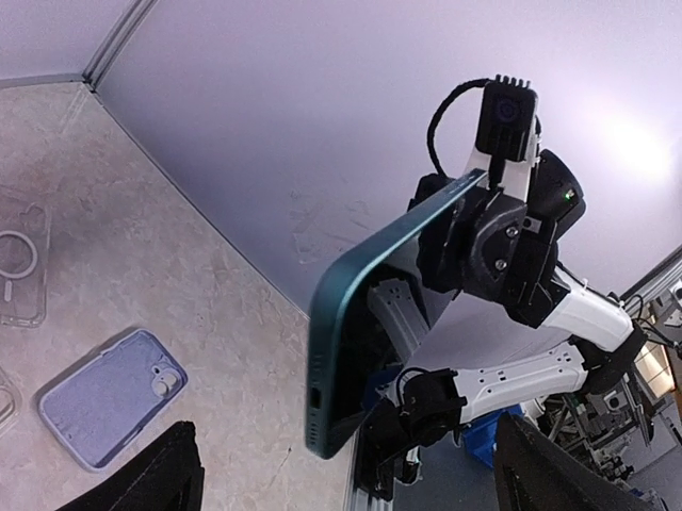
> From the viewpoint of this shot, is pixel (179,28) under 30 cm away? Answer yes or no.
No.
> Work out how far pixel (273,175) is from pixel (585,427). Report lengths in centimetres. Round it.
400 cm.
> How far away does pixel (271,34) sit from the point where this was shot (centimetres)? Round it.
51 cm.
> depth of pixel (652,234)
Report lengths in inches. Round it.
22 in.
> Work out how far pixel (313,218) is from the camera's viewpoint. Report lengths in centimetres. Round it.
63 cm.
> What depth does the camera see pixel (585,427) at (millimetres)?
3004 mm.
